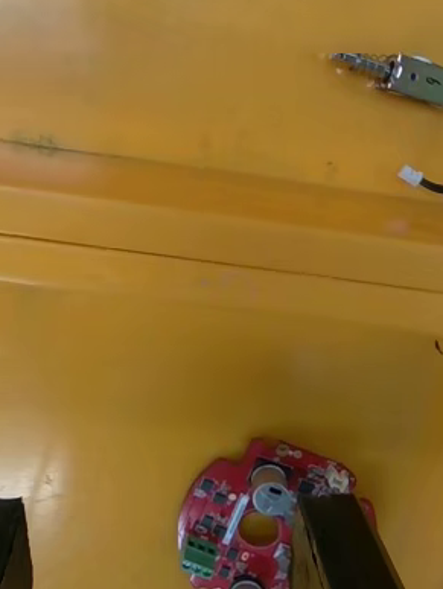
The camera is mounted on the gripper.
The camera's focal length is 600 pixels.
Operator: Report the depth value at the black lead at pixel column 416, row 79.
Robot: 225 mm
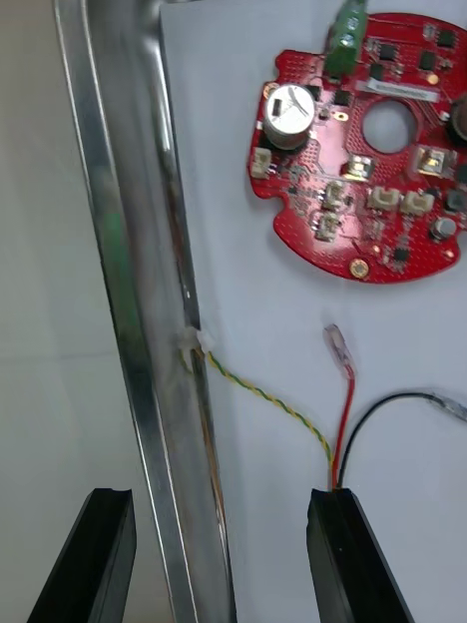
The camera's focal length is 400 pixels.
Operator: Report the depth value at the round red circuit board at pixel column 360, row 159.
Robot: 134 mm
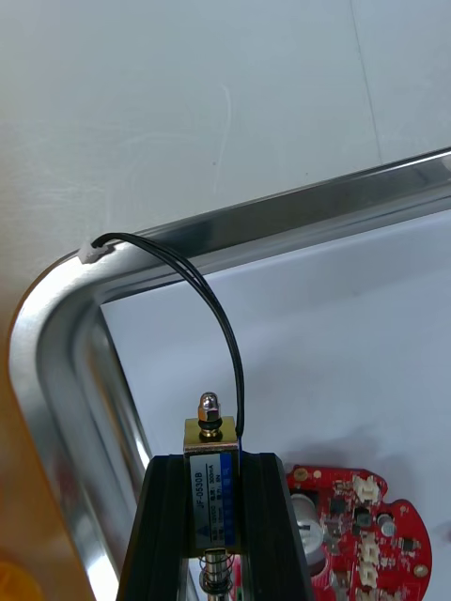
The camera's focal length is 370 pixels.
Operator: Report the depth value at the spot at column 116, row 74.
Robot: 135 mm
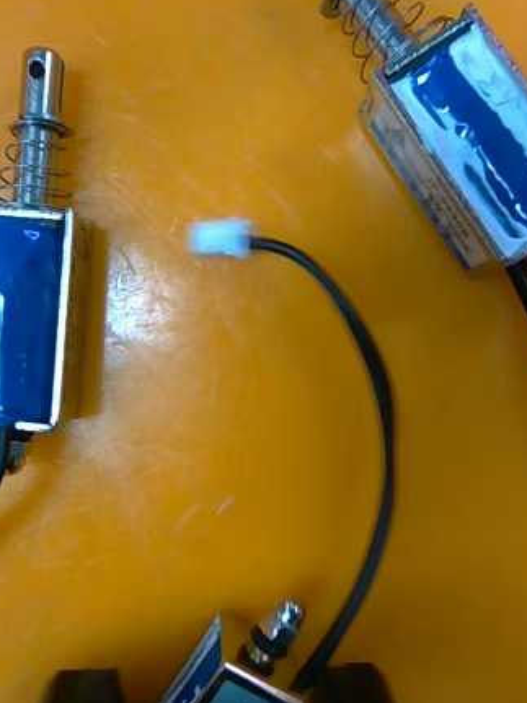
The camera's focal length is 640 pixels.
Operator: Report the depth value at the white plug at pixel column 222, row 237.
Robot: 97 mm
